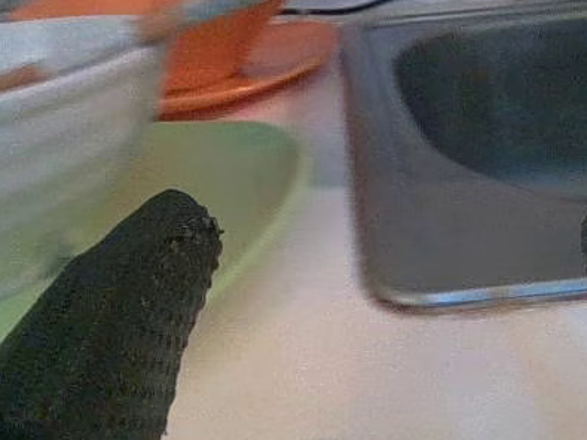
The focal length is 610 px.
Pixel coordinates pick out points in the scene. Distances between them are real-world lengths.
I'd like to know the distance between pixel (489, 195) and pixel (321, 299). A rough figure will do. 8 cm
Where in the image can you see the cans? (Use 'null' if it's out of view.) null
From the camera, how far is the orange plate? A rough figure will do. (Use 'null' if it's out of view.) 41 cm
